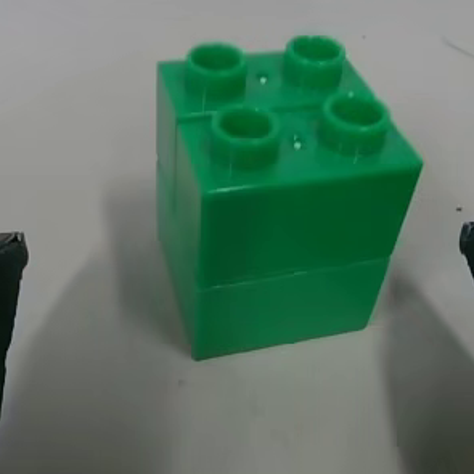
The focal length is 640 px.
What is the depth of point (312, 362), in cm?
10.9
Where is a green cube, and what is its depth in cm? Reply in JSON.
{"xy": [286, 193], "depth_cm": 8.7}
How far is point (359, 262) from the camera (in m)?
0.098
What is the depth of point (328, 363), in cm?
10.9
